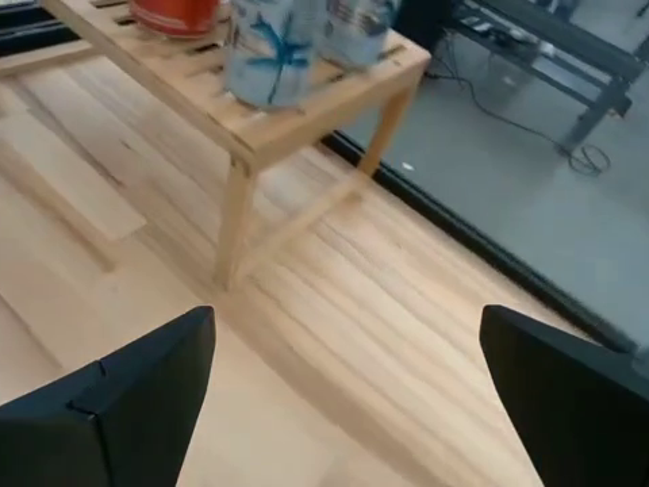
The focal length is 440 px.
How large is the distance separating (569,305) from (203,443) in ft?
1.347

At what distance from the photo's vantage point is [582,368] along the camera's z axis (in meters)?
0.074

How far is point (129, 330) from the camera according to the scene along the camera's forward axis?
1.137 ft

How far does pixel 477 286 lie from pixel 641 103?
3717mm

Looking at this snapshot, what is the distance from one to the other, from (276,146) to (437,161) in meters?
1.939

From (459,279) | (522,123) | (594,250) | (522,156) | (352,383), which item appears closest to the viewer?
(352,383)

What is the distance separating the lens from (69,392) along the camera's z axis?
0.204 ft

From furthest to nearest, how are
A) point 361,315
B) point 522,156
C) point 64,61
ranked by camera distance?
point 522,156 → point 64,61 → point 361,315

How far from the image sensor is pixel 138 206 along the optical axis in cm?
42.5

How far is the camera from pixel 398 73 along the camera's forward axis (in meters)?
0.392

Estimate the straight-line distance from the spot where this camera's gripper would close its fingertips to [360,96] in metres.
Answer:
0.279

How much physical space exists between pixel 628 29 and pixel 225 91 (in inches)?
131.31

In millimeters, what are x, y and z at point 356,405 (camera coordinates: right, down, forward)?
(26, 134, 364)

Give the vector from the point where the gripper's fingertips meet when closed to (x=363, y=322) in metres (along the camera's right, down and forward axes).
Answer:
(0.029, 0.056, 0.309)

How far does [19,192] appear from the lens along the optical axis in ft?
1.301

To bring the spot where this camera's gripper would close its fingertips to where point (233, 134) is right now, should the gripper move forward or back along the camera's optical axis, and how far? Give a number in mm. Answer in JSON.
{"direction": "forward", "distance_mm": 167}

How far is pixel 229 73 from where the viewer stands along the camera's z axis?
0.288m

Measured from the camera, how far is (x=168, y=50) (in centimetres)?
31.1

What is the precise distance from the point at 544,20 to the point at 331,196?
8.104ft

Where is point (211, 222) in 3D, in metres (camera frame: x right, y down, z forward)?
(-0.114, -0.021, 0.439)

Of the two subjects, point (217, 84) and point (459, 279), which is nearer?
point (217, 84)

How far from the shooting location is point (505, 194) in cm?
210.1

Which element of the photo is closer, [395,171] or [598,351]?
[598,351]

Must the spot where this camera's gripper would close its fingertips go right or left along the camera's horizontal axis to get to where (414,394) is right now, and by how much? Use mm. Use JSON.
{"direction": "right", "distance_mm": 72}

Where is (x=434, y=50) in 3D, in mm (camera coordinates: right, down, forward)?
(671, -1175, 2696)

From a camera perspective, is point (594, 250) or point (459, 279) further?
point (594, 250)

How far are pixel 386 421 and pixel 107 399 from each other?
1.103ft
